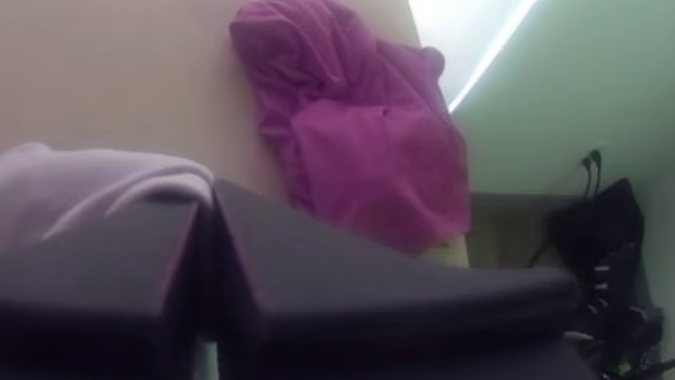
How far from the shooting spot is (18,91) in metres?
0.375

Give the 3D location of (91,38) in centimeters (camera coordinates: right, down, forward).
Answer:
(-22.4, -13.5, 42.3)

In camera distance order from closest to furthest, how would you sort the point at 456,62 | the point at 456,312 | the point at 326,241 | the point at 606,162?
the point at 456,312 → the point at 326,241 → the point at 456,62 → the point at 606,162

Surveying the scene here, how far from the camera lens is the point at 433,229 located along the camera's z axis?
38.3cm

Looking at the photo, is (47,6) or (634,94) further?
(634,94)

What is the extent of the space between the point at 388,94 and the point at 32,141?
0.988 feet

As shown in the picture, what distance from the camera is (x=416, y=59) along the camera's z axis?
18.58 inches

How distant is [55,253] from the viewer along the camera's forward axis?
0.175ft

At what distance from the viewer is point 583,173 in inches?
56.55

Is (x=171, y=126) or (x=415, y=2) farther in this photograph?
(x=415, y=2)

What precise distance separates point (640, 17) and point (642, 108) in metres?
0.366

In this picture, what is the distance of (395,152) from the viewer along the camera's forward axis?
1.275 ft

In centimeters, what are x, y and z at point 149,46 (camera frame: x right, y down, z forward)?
(-17.3, -13.0, 44.3)

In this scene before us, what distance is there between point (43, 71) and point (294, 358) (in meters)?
0.444

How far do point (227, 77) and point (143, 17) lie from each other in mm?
107

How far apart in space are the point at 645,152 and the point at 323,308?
1627mm

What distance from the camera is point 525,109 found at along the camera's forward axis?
43.59 inches

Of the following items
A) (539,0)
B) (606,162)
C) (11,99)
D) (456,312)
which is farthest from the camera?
(606,162)

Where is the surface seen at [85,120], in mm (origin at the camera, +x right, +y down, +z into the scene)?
(-205, -52, 389)

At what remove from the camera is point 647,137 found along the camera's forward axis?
1.296m

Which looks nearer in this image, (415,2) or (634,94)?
(415,2)

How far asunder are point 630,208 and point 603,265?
0.204 meters

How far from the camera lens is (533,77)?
1002 millimetres
